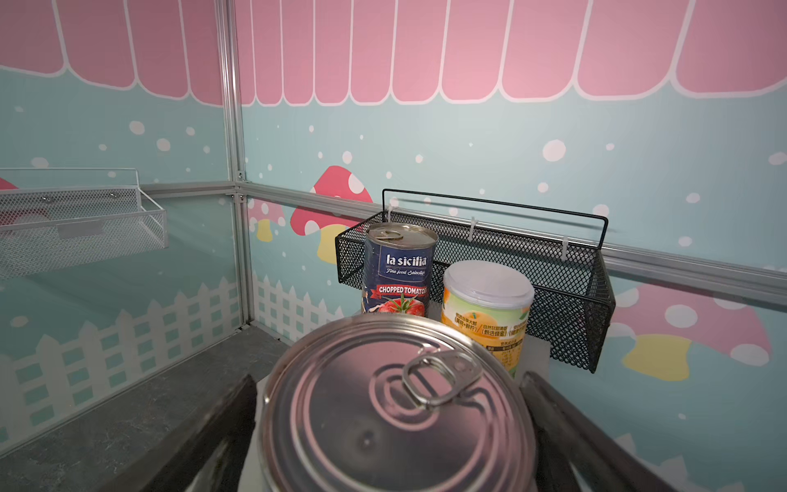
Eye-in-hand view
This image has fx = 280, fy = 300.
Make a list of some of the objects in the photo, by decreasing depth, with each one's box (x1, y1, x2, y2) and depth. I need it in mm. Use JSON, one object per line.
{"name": "chopped tomato can", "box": [362, 223, 438, 316], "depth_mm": 252}
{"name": "yellow can with lid", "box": [441, 260, 535, 376], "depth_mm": 214}

